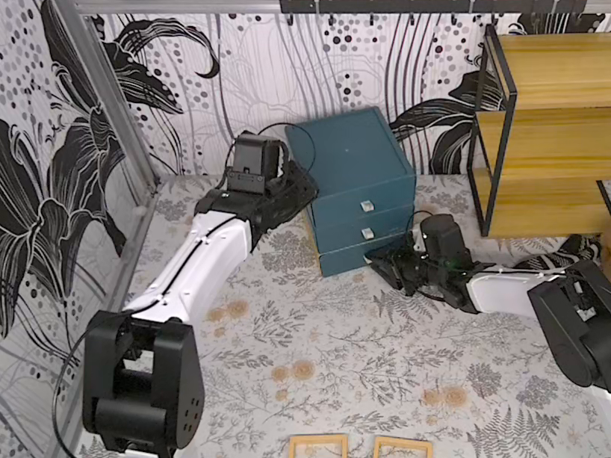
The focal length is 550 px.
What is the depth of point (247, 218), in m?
0.644
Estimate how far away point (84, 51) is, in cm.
99.1
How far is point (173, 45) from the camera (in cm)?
102.0
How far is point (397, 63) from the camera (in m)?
1.063
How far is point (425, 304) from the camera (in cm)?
102.1
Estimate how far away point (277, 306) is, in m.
1.025
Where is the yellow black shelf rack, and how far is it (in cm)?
(570, 131), 108.2 cm
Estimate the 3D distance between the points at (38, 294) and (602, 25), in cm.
108.0
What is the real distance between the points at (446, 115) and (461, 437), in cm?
64.2
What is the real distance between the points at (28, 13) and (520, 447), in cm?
102.6
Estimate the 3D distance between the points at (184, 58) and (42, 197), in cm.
35.7
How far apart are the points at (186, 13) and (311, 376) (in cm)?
68.2
